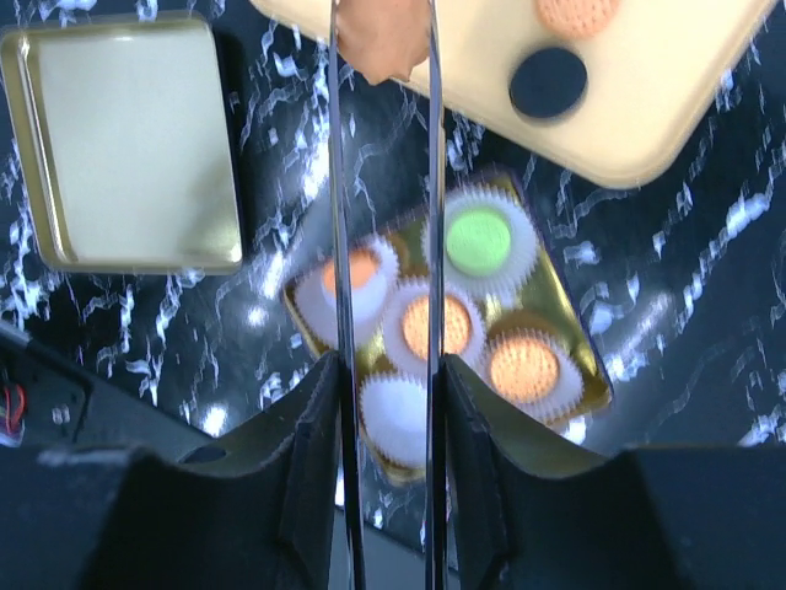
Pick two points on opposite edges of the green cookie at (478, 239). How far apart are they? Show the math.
Actual size ≈ 4.7 cm
Edges: (478, 208), (478, 277)
Size in the image = 277 - 208 = 69 px
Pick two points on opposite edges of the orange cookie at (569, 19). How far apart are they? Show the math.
Actual size ≈ 4.1 cm
Edges: (540, 19), (610, 19)
Size in the image = 610 - 540 = 70 px
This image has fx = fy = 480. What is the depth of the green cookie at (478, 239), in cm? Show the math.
Depth = focal length × actual size / size in the image = 480 × 4.7 / 69 = 32.7 cm
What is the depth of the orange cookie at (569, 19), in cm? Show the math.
Depth = focal length × actual size / size in the image = 480 × 4.1 / 70 = 28.1 cm
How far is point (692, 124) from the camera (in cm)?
28.9
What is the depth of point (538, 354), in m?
0.339
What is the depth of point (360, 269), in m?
0.335
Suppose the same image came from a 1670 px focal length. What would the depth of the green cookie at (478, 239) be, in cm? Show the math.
Depth = focal length × actual size / size in the image = 1670 × 4.7 / 69 = 113.8 cm
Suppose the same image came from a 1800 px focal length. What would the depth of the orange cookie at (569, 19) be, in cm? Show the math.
Depth = focal length × actual size / size in the image = 1800 × 4.1 / 70 = 105.4 cm
